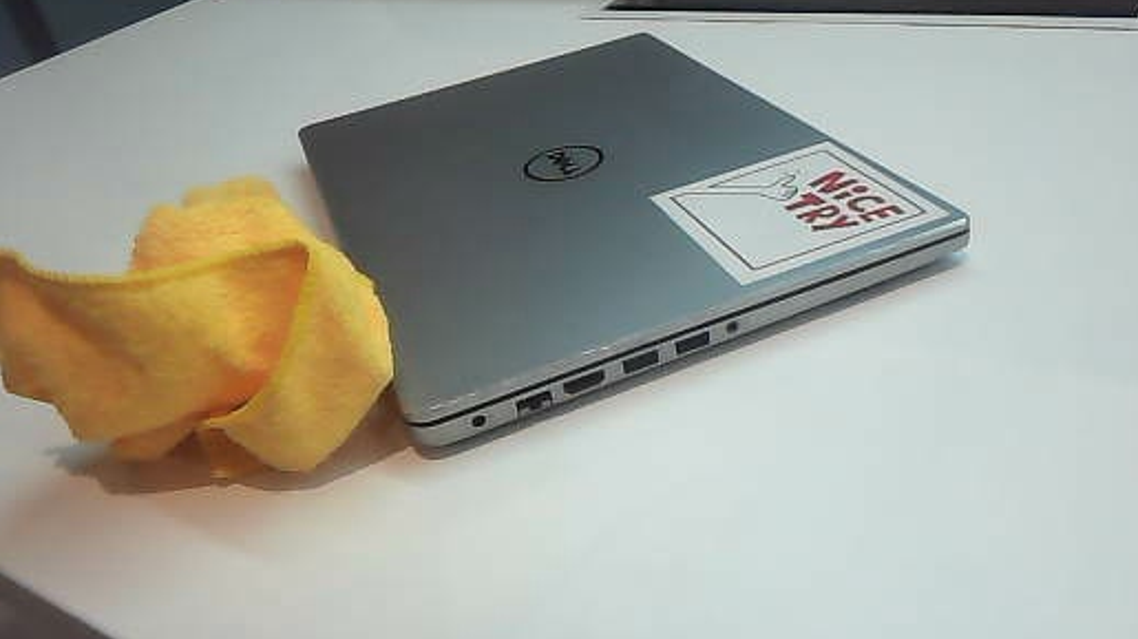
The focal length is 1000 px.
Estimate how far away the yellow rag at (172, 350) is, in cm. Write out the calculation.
Actual size ≈ 12.4 cm
Edges: (16, 393), (375, 296)
Apparent size = √((375 − 16)² + (393 − 296)²) = 372 px
Distance from the camera = focal length × actual size / apparent size = 1000 × 12.4 / 372 = 33.3 cm
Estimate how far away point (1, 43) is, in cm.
134.6
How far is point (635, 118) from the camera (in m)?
0.52
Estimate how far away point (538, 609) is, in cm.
28.4
